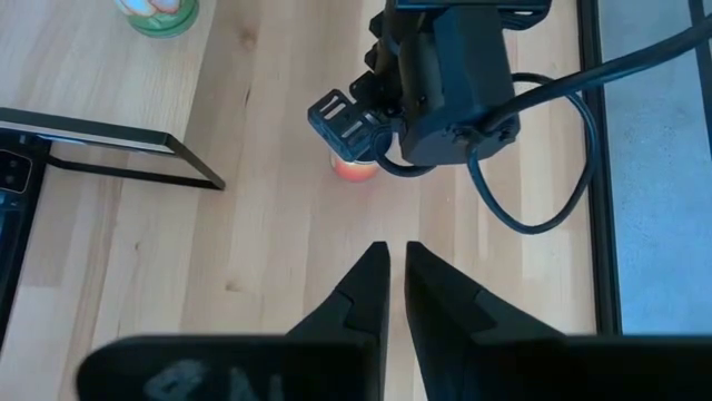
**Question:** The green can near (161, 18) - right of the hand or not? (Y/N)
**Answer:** N

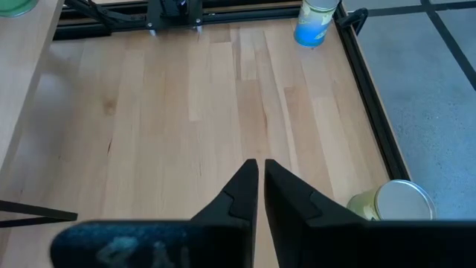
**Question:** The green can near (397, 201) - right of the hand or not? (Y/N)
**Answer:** Y

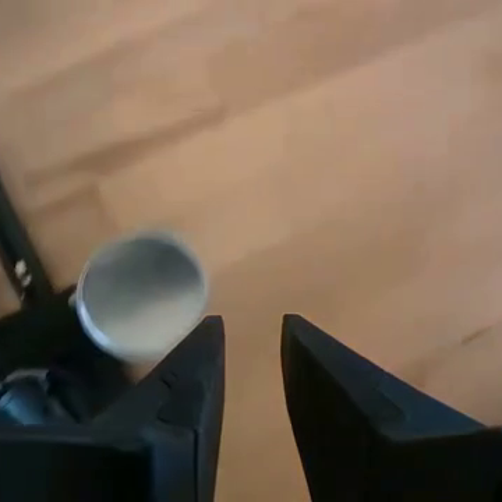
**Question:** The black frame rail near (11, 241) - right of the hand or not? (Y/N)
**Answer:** N

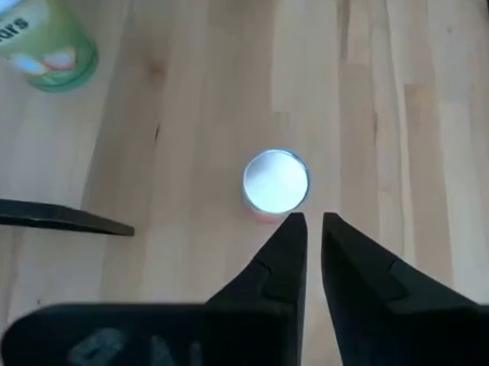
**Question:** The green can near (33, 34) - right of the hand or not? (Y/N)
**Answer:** N

